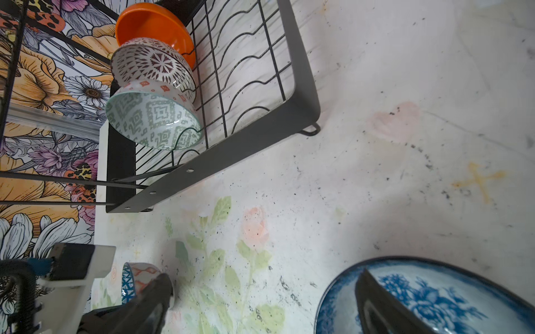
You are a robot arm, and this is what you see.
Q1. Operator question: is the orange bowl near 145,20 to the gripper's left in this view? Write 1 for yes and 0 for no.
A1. 1

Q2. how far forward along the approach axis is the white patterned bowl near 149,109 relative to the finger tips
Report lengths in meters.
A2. Approximately 0.247 m

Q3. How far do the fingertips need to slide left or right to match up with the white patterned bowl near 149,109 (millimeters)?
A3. Left: 173 mm

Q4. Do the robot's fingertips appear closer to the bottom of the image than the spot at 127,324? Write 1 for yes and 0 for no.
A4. 0

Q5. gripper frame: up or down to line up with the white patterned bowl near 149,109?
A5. Up

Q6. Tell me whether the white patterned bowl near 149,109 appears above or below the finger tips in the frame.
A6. Above

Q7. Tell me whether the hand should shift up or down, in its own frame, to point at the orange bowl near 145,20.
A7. Up

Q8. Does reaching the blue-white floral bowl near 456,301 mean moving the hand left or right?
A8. Right

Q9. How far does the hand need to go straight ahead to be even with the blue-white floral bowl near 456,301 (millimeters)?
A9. Approximately 10 mm

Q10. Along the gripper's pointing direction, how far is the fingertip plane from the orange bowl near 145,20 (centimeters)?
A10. Approximately 28.7 cm

